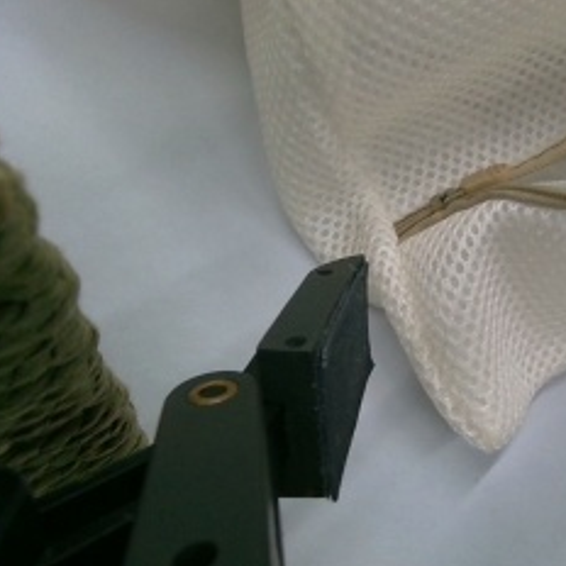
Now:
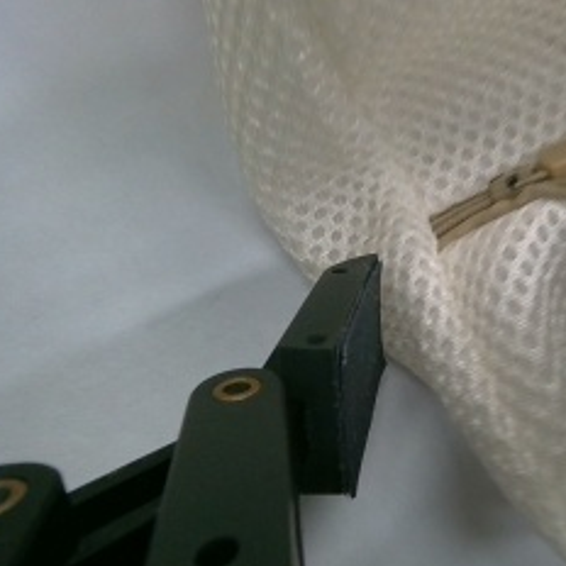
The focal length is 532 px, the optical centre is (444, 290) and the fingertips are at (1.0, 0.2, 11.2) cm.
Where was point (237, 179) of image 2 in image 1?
[272, 192]
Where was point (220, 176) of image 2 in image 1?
[259, 192]
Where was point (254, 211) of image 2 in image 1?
[284, 215]
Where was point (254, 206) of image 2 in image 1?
[284, 212]
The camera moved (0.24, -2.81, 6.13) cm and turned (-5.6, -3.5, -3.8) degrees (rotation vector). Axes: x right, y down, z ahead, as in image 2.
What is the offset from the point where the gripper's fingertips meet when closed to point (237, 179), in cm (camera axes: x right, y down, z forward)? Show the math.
Same point in image 1: (272, 192)
Lens distortion: small
Without the rotation = (272, 192) rotated by (5.6, 3.5, 3.8) degrees = (312, 129)
Disparity in x = 312 - 237 = 75 px
Pixels from centre = 312 - 444 = -132 px
Depth = (focal length * move right - pixels from centre * move ahead) / disparity = (532 * 0.24 - (-132) * 6.13) / 75 = (127.68 - (-809.16)) / 75 = 936.84 / 75 = 12.5 cm
Right of the camera = (x - centre x) * depth / focal length = (237 - 444) * 12.5 / 532 = -4.9 cm
Down from the camera = (y - centre y) * depth / focal length = (179 - 290) * 12.5 / 532 = -2.6 cm
Offset = (right, down, depth) - fingertips = (-4.9, -2.6, 12.5) - (1.0, 0.2, 11.2) = (-5.9, -2.8, 1.3) cm
Between the fingers? no
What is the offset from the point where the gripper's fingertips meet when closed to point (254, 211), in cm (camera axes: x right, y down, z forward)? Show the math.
Same point in image 1: (284, 215)
Lens distortion: small
Without the rotation = (284, 215) rotated by (5.6, 3.5, 3.8) degrees = (323, 153)
Disparity in x = 323 - 254 = 69 px
Pixels from centre = 323 - 444 = -121 px
Depth = (focal length * move right - pixels from centre * move ahead) / disparity = (532 * 0.24 - (-121) * 6.13) / 69 = (127.68 - (-741.73)) / 69 = 869.41 / 69 = 12.6 cm
Right of the camera = (x - centre x) * depth / focal length = (254 - 444) * 12.6 / 532 = -4.5 cm
Down from the camera = (y - centre y) * depth / focal length = (211 - 290) * 12.6 / 532 = -1.9 cm
Offset = (right, down, depth) - fingertips = (-4.5, -1.9, 12.6) - (1.0, 0.2, 11.2) = (-5.5, -2.1, 1.4) cm
Between the fingers? no
